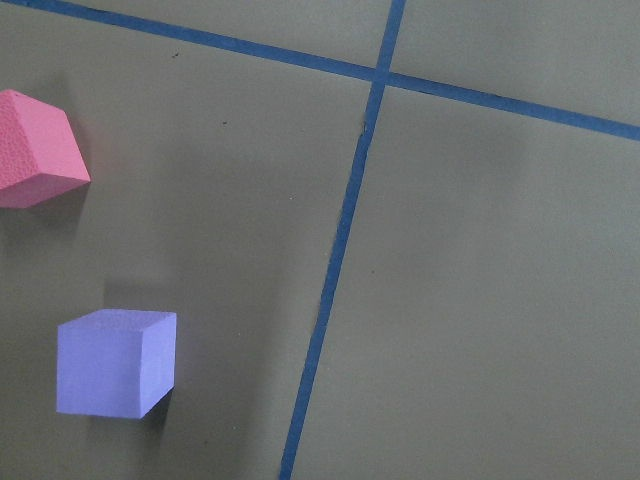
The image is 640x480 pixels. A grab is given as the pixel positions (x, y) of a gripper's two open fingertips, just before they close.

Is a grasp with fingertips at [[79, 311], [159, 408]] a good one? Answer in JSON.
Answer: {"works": true}

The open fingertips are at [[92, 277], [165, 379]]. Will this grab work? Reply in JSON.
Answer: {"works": false, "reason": "finger_hits_object"}

